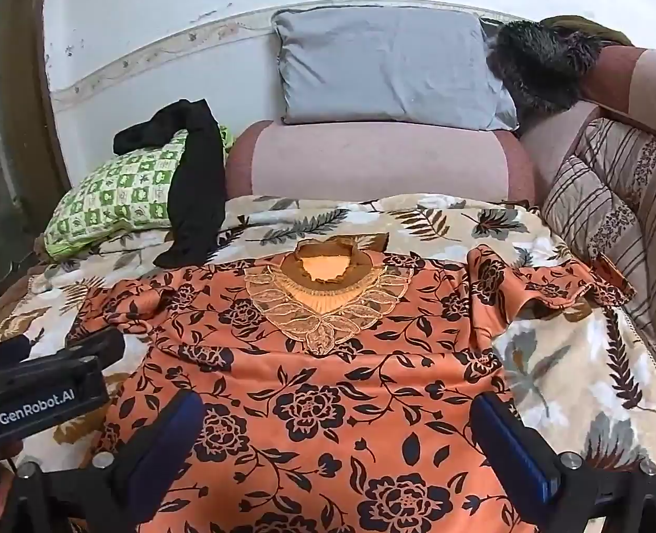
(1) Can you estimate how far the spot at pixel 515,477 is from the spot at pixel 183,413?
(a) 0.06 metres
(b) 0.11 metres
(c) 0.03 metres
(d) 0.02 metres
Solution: (b)
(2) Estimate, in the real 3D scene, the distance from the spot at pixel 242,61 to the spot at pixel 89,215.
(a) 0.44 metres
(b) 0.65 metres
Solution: (b)
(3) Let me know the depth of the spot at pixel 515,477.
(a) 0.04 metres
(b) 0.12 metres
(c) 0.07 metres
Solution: (c)
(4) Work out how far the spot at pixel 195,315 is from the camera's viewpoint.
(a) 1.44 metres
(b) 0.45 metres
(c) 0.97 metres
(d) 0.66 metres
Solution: (b)
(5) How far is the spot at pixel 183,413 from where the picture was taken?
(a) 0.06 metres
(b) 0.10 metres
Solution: (b)
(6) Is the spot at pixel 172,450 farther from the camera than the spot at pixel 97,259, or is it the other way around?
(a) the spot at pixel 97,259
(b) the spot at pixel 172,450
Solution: (a)
